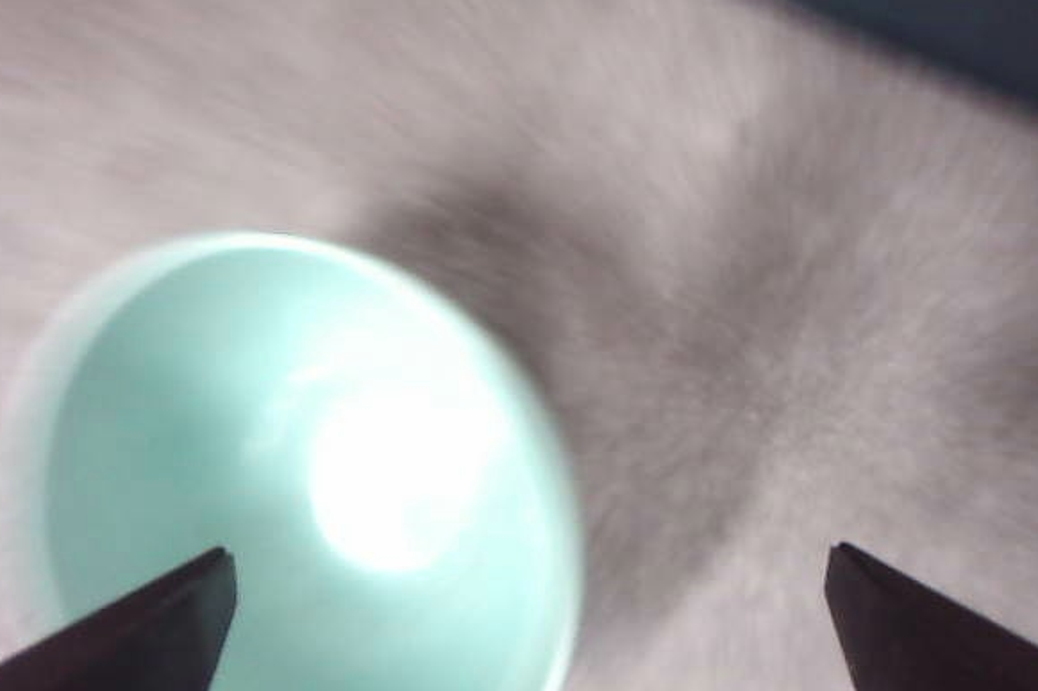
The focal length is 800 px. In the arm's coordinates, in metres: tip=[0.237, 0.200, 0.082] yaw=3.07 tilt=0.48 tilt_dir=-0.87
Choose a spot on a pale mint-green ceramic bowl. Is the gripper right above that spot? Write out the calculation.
Pale mint-green ceramic bowl: pixel (268, 397)
Where the gripper would land: (581, 537)
Offset right in the image ≈ -0.082 m
Offset up in the image ≈ 0.022 m
Image right, in the arm's axes = (cos(yaw), sin(yaw)) = (cos(3.07), sin(3.07)) = (-0.997, 0.072)
Image up, in the arm's axes = (-sin(yaw), cos(yaw)) = (-0.072, -0.997)
Move = offset right · image right + offset up · image up = -0.082 · (-0.997, 0.072) + 0.022 · (-0.072, -0.997) = (0.080, -0.028) m
New position = tip + move = (0.237, 0.200) + (0.080, -0.028) = (0.317, 0.172) m
Length of the move = √(0.080² + (-0.028)²) = 0.085 m
Lined up (within 0.02 m)? 0.085 ≥ 0.02, so no
